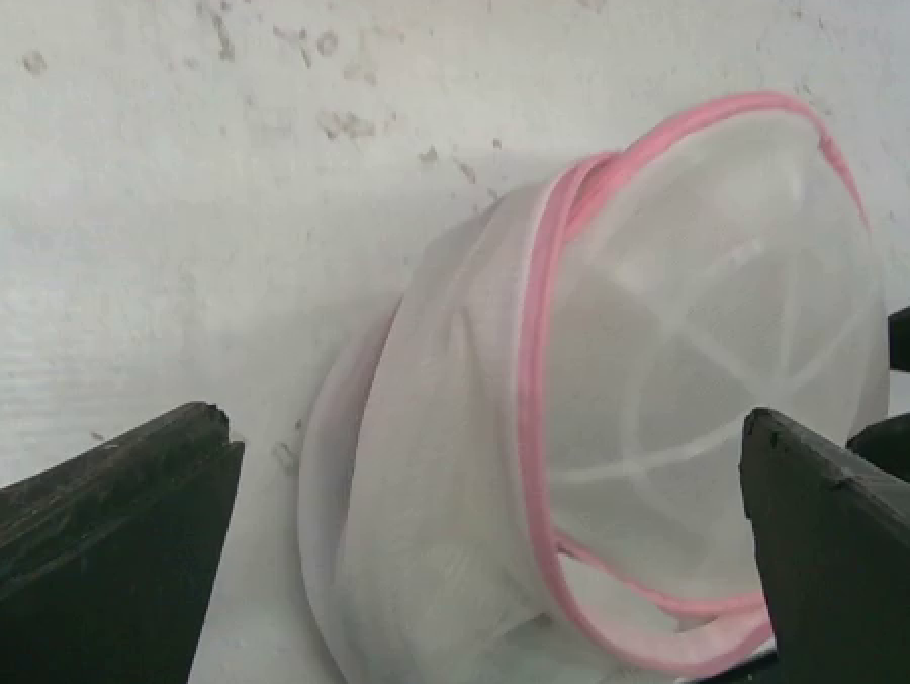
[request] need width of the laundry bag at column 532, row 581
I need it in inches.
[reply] approximately 7.7 inches
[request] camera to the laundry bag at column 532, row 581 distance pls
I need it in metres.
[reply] approximately 0.198 metres
